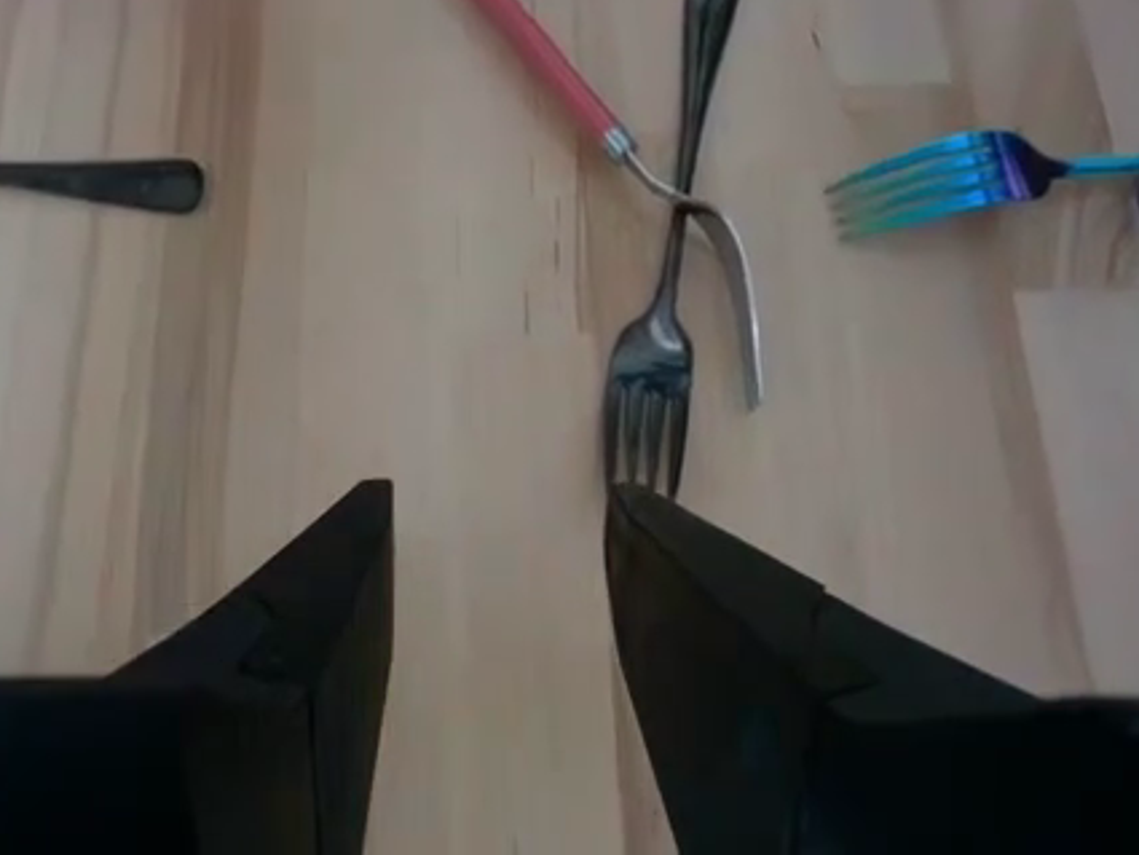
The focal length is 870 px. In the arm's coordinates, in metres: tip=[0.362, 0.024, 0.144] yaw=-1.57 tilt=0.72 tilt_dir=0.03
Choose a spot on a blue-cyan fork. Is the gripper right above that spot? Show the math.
Blue-cyan fork: at (982, 170)
Going straight down, the gripper lands at: (493, 635)
Error right in the picture ≈ 0.156 m
Error up in the picture ≈ 0.139 m
Picture right, in the arm's axes = (cos(yaw), sin(yaw)) = (cos(-1.57), sin(-1.57)) = (0.001, -1.000)
Picture up, in the arm's axes = (-sin(yaw), cos(yaw)) = (1.000, 0.001)
Move = error right * picture right + error up * picture up = 0.156 * (0.001, -1.000) + 0.139 * (1.000, 0.001) = (0.139, -0.156) m
Goal = tip + move = (0.362, 0.024) + (0.139, -0.156) = (0.501, -0.132) m
Distance to move = sqrt(0.139^2 + (-0.156)^2) = 0.209 m
Lined up (within 0.02 m)? 0.209 >= 0.02, so no
